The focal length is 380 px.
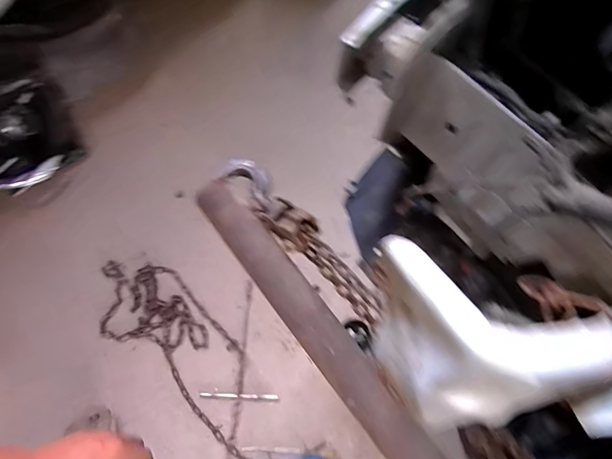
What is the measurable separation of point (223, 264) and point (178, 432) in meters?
0.413

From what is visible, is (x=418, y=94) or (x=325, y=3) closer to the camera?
(x=418, y=94)

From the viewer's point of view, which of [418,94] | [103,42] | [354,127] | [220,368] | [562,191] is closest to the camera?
[562,191]

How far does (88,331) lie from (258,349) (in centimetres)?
43.4

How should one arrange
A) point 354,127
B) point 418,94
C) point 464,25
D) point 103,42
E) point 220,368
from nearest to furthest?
point 464,25
point 418,94
point 220,368
point 103,42
point 354,127

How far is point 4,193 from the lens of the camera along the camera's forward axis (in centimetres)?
114.7

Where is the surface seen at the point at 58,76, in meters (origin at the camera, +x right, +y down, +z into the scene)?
(-0.702, -0.434, 1.066)

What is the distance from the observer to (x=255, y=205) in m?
0.556

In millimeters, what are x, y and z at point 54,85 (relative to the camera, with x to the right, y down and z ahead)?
(-724, -416, 1084)

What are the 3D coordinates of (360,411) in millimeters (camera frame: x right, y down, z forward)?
(70, 235, 485)

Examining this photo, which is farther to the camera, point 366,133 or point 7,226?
point 366,133

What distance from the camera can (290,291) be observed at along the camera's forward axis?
528 millimetres

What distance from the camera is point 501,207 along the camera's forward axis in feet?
2.050

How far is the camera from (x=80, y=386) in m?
0.922

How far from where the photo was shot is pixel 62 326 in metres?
0.971

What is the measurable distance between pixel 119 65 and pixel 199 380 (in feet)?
3.226

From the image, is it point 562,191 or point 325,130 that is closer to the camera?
point 562,191

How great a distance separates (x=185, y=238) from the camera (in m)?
1.033

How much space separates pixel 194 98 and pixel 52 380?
1.080 m

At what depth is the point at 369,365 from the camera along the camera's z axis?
1.566ft

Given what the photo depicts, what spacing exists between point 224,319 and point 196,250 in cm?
20.4

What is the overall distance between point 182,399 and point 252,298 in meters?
0.285

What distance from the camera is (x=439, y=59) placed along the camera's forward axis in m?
0.460
